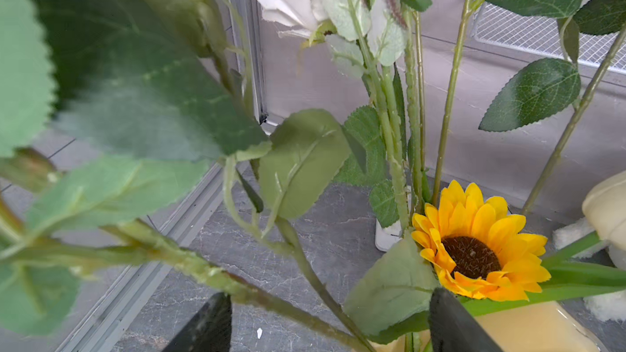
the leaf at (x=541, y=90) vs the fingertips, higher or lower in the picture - Higher.
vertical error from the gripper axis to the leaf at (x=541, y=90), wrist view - Up by 3.7 centimetres.
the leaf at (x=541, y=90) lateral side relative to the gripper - Right.
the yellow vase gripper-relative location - Right by 13.6 centimetres, down by 10.3 centimetres, forward by 5.5 centimetres.
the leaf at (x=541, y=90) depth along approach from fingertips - 10.0 centimetres.
